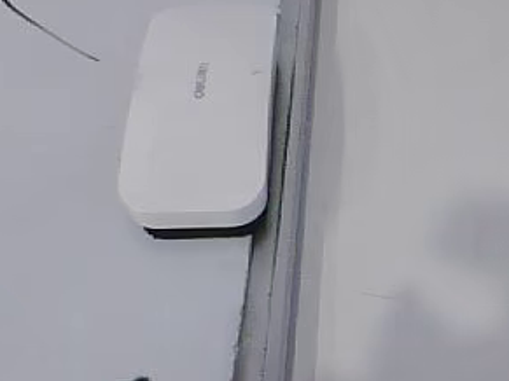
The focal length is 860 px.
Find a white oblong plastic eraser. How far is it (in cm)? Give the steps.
Location: (195, 166)
Edge pixels: (129, 113), (269, 121)
Size in pixels = √((269 − 129)² + (121 − 113)²) = 140 px
Physical size ≈ 6.1 cm
Distance from the camera = focal length × physical size ÷ size in pixels = 860 × 6.1 ÷ 140 = 37.5 cm
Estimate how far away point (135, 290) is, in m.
0.36
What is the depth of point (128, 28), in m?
0.45
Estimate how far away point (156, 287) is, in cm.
35.7
